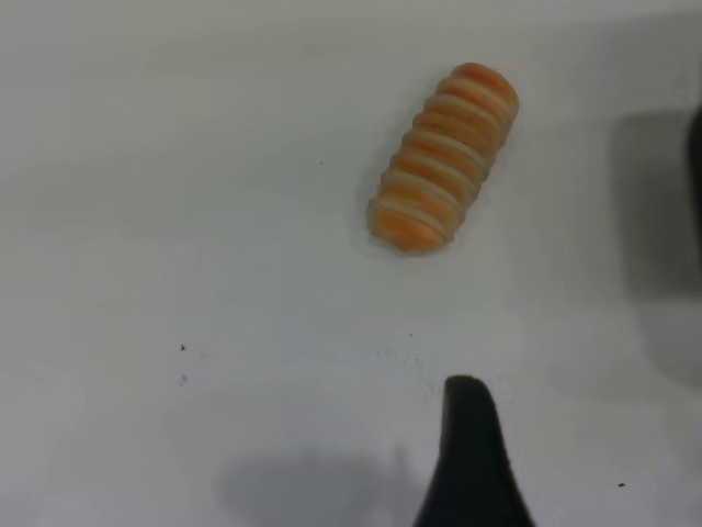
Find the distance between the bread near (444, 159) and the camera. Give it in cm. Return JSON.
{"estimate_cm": 45.4}

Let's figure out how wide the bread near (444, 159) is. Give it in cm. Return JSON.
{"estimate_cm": 6.3}

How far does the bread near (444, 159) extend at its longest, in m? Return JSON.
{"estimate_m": 0.145}

